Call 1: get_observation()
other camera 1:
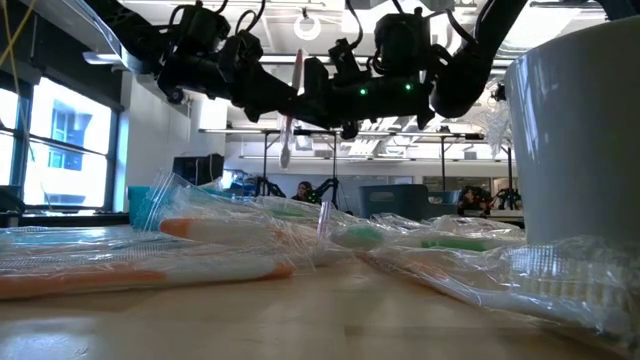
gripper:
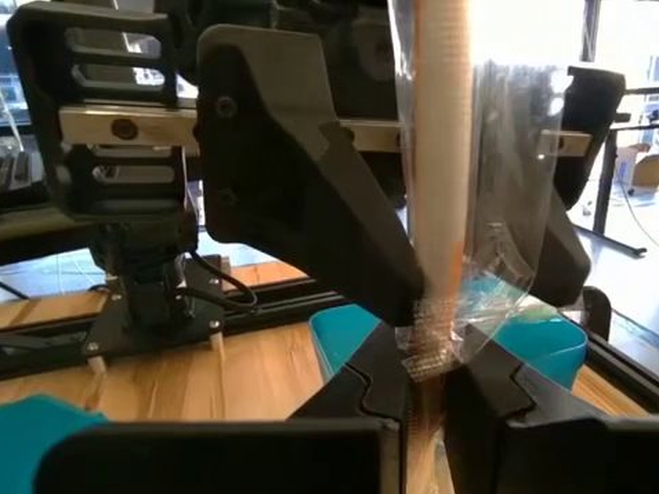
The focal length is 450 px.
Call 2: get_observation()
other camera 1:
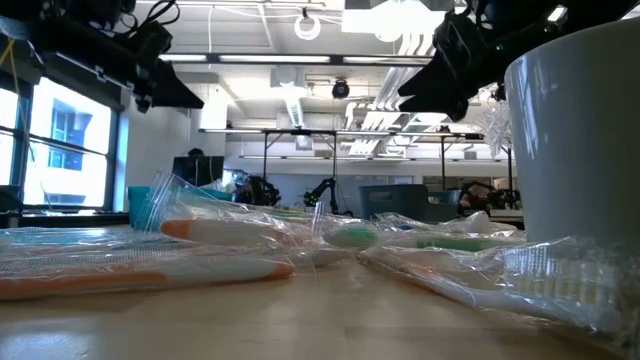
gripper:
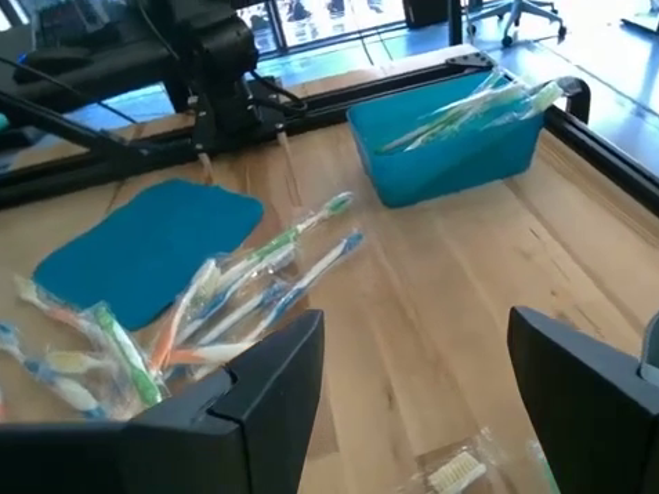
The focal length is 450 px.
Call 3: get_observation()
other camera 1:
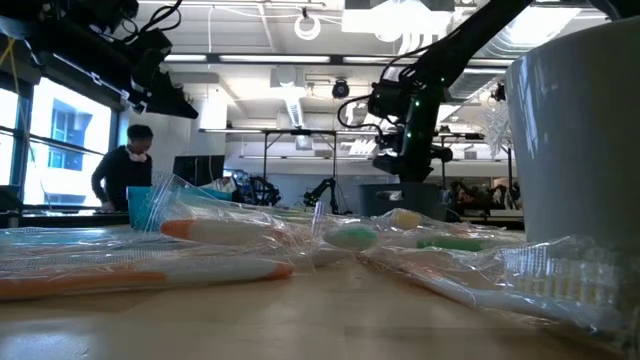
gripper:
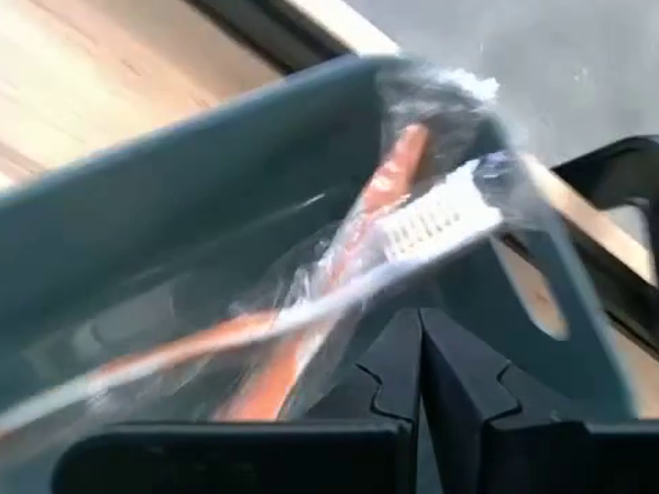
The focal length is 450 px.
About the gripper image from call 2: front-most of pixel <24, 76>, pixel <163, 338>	pixel <163, 338>
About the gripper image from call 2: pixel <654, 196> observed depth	37.3 cm
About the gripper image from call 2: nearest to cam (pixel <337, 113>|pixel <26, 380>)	pixel <26, 380>
